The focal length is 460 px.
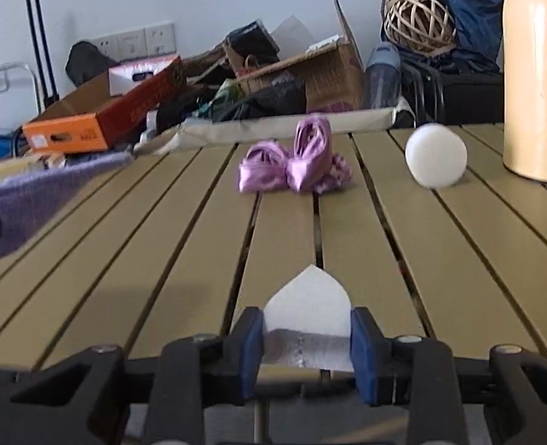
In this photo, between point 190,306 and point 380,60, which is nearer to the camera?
point 190,306

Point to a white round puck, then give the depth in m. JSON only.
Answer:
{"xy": [435, 155], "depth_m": 0.433}

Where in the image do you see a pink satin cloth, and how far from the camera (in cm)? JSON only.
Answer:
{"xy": [293, 166], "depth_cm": 46.2}

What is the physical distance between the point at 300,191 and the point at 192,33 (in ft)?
3.04

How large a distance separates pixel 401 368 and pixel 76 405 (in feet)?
0.22

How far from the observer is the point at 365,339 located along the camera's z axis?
0.11 metres

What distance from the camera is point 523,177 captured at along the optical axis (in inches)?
17.52

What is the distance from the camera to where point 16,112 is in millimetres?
1306

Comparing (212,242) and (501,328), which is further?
(212,242)

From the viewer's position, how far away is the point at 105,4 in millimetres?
1182

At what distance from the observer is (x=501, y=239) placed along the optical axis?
0.33 meters

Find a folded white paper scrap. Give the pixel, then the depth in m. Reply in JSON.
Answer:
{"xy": [308, 310], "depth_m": 0.148}

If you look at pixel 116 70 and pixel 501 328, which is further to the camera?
pixel 116 70

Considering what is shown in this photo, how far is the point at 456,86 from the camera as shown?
0.86 m

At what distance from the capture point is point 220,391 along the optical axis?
94 millimetres

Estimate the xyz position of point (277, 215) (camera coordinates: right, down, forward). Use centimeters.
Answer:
(0.3, -0.7, 43.7)

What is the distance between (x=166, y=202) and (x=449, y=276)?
0.33 metres

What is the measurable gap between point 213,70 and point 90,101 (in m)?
0.32

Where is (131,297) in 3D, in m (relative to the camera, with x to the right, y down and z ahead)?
(-0.106, 0.056, 0.328)

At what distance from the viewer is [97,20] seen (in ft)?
3.94
